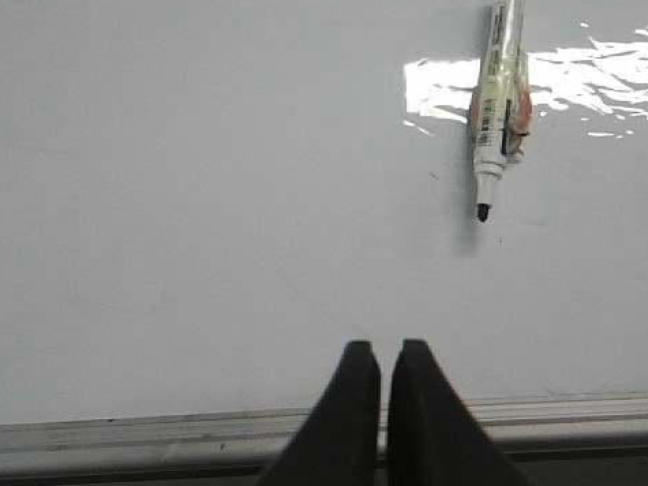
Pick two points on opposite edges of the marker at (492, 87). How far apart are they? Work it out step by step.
True span ≈ 1.7 cm
Edges: (478, 86), (515, 89)
Span in the image = √((515 − 478)² + (89 − 86)²) = 37 px
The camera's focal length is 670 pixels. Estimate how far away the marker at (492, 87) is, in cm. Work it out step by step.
Distance from the camera = focal length × true span ÷ span in the image = 670 × 1.7 ÷ 37 = 30.8 cm
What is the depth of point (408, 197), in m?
0.314
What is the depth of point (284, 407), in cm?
28.8
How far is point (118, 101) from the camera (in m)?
0.327
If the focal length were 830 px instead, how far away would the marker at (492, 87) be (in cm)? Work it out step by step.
Distance from the camera = focal length × true span ÷ span in the image = 830 × 1.7 ÷ 37 = 38.1 cm
